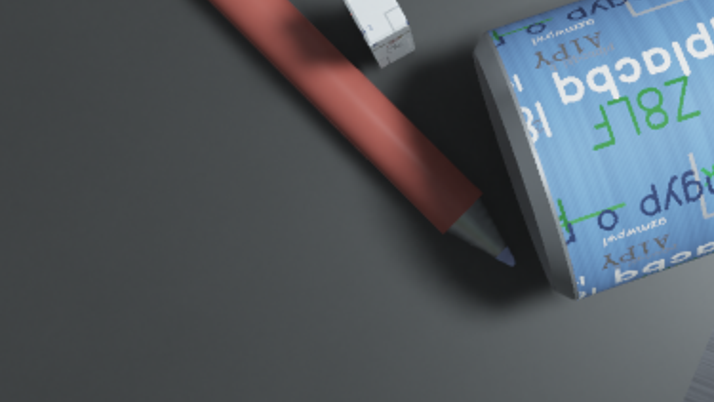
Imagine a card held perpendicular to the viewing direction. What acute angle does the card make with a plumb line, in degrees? about 86 deg
